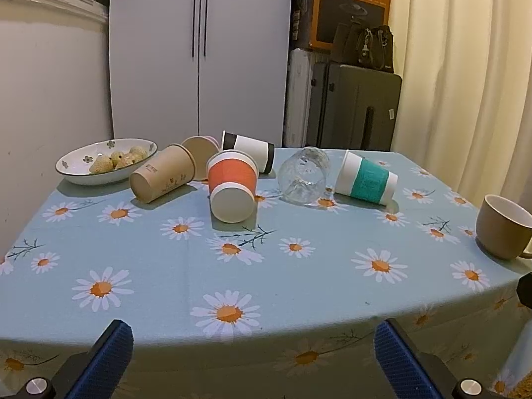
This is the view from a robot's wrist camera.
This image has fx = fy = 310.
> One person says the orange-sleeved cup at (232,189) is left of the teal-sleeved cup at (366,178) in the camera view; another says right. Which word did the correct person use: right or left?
left
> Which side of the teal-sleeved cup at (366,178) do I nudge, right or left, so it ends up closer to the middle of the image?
right
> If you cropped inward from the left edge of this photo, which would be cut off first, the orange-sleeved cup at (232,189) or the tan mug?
the orange-sleeved cup
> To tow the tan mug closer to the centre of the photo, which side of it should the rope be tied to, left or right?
left
